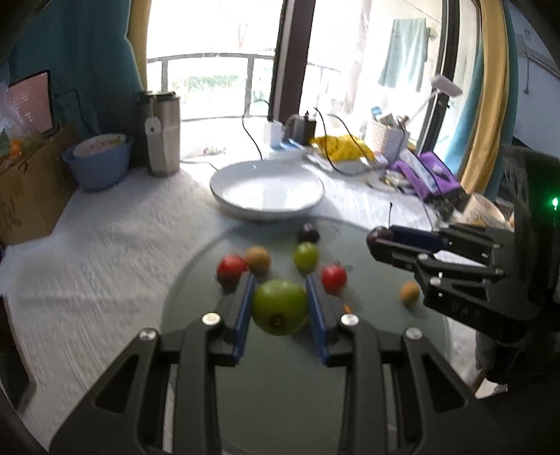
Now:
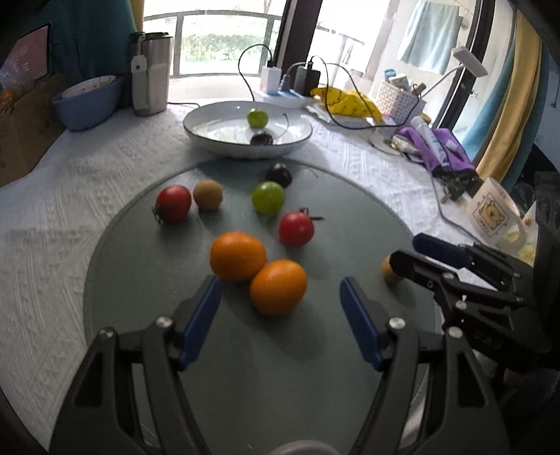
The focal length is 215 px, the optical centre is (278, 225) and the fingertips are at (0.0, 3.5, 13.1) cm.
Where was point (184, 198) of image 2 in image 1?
[241, 266]
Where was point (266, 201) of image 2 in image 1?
[307, 260]
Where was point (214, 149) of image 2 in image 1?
[246, 215]
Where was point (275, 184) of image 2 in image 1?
[309, 244]
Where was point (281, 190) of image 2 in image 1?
[314, 248]
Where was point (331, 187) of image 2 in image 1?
[349, 236]
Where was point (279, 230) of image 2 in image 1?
[321, 282]
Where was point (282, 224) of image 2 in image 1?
[326, 278]
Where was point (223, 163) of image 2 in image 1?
[256, 227]
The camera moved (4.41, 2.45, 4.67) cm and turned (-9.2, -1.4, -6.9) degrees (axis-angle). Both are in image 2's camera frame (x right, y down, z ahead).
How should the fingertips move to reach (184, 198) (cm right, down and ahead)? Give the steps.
Match in image 1: (241, 266)
Lens distortion: too large to triangulate
Depth ≈ 15.8 cm
Right of the camera ≈ -7.4 cm
Down from the camera ≈ -2.2 cm
From the fingertips = (right, down, depth) − fingertips = (-7.4, -2.2, 15.8) − (0.0, 3.5, 13.1) = (-7.4, -5.7, 2.7) cm
Between the fingers? no
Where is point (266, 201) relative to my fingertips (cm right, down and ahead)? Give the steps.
Match in image 1: (307, 260)
Lens distortion: small
Corrected for the turn = (307, 260) rotated by (9.2, 1.4, 6.9) degrees = (310, 229)
Disparity in x = 310 − 266 = 44 px
Pixels from centre = 310 − 278 = 32 px
Depth = (focal length × move right − pixels from centre × move ahead) ÷ disparity = (215 × 4.41 − 32 × 4.67) ÷ 44 = (948.15 − 149.44) ÷ 44 = 798.71 ÷ 44 = 18.2 cm
Right of the camera = (x − centre x) × depth ÷ focal length = (266 − 278) × 18.2 ÷ 215 = -1.0 cm
Down from the camera = (y − centre y) × depth ÷ focal length = (201 − 225) × 18.2 ÷ 215 = -2.0 cm
From the fingertips = (right, down, depth) − fingertips = (-1.0, -2.0, 18.2) − (0.0, 3.5, 13.1) = (-1.0, -5.5, 5.1) cm
Between the fingers? no
